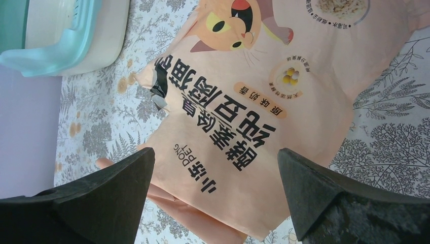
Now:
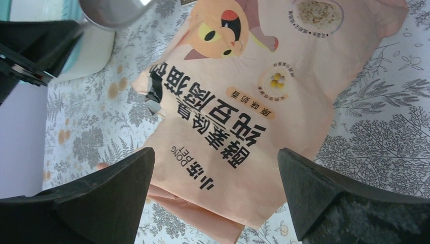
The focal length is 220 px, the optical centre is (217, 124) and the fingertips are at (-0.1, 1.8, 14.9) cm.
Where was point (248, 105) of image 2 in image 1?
[257, 103]
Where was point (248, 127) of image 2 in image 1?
[256, 127]
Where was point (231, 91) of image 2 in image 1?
[239, 86]
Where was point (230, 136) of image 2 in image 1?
[236, 135]
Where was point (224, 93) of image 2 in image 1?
[232, 88]
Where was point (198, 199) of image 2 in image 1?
[199, 202]
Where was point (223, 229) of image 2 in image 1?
[224, 238]
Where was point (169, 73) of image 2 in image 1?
[174, 67]
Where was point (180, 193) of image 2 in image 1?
[180, 195]
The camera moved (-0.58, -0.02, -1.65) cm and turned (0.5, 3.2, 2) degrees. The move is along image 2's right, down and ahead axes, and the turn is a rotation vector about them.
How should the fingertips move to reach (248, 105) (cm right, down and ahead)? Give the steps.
Same point in image 1: (257, 103)
Lens distortion: small
Corrected for the turn = (257, 103) rotated by (-0.5, -3.2, -2) degrees = (244, 104)
Disparity in x = 244 - 248 = -4 px, too small to triangulate
Estimated depth ≈ 20.8 cm
Right of the camera = (x - centre x) × depth / focal length = (248 - 217) × 20.8 / 220 = 2.9 cm
Down from the camera = (y - centre y) × depth / focal length = (105 - 124) × 20.8 / 220 = -1.8 cm
From the fingertips = (right, down, depth) - fingertips = (2.9, -1.8, 20.8) - (-0.1, 1.8, 14.9) = (3.0, -3.6, 5.9) cm
Between the fingers? no
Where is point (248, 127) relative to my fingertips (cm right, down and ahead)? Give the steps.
Same point in image 1: (256, 127)
Lens distortion: small
Corrected for the turn = (256, 127) rotated by (-0.5, -3.2, -2) degrees = (244, 128)
Disparity in x = 244 - 248 = -4 px, too small to triangulate
Estimated depth ≈ 20.1 cm
Right of the camera = (x - centre x) × depth / focal length = (248 - 217) × 20.1 / 220 = 2.8 cm
Down from the camera = (y - centre y) × depth / focal length = (127 - 124) × 20.1 / 220 = 0.3 cm
From the fingertips = (right, down, depth) - fingertips = (2.8, 0.3, 20.1) - (-0.1, 1.8, 14.9) = (2.9, -1.5, 5.2) cm
Between the fingers? no
